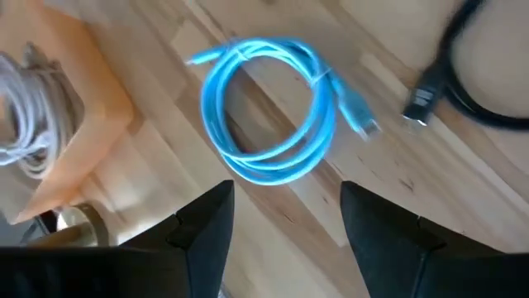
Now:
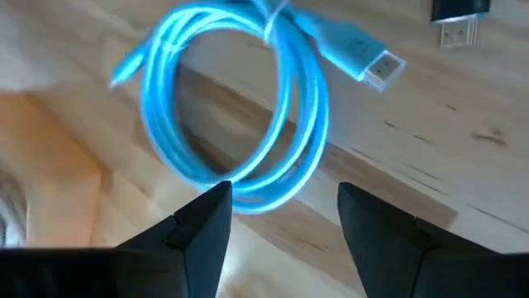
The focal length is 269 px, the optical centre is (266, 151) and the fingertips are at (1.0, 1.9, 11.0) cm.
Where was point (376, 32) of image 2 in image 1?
[371, 105]
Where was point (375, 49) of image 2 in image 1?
[369, 118]
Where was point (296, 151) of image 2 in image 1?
[300, 157]
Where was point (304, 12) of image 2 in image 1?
[338, 79]
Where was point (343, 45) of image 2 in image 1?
[353, 108]
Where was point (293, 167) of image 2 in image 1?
[295, 166]
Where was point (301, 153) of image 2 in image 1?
[303, 160]
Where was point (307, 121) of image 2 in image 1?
[315, 142]
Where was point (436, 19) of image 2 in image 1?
[403, 114]
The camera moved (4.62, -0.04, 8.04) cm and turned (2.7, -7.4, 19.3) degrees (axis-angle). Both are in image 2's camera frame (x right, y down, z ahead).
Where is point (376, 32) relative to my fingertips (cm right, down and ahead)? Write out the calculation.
In image 1: (371, 105)
Lens distortion: small
Without the rotation = (371, 105) rotated by (-2.7, 7.4, -19.3) degrees = (391, 76)
Disparity in y = 76 - 32 = 44 px
Pixels from centre = 76 - 151 = -75 px
Depth = (focal length * move down - pixels from centre * move ahead) / disparity = (269 * (-0.04) - (-75) * 8.04) / 44 = (-10.76 - (-603)) / 44 = 592.24 / 44 = 13.5 cm
Right of the camera = (x - centre x) * depth / focal length = (376 - 266) * 13.5 / 269 = 5.5 cm
Down from the camera = (y - centre y) * depth / focal length = (32 - 151) * 13.5 / 269 = -6.0 cm
Offset = (right, down, depth) - fingertips = (5.5, -6.0, 13.5) - (1.0, 1.9, 11.0) = (4.5, -7.9, 2.5) cm
If I closed now, would that point be between the fingertips? no
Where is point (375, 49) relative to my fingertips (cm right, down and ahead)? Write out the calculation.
In image 1: (369, 118)
Lens distortion: small
Without the rotation = (369, 118) rotated by (-2.7, 7.4, -19.3) degrees = (394, 89)
Disparity in y = 89 - 49 = 40 px
Pixels from centre = 89 - 151 = -62 px
Depth = (focal length * move down - pixels from centre * move ahead) / disparity = (269 * (-0.04) - (-62) * 8.04) / 40 = (-10.76 - (-498.48)) / 40 = 487.72 / 40 = 12.2 cm
Right of the camera = (x - centre x) * depth / focal length = (375 - 266) * 12.2 / 269 = 4.9 cm
Down from the camera = (y - centre y) * depth / focal length = (49 - 151) * 12.2 / 269 = -4.6 cm
Offset = (right, down, depth) - fingertips = (4.9, -4.6, 12.2) - (1.0, 1.9, 11.0) = (3.9, -6.5, 1.2) cm
If I closed now, would that point be between the fingertips? no
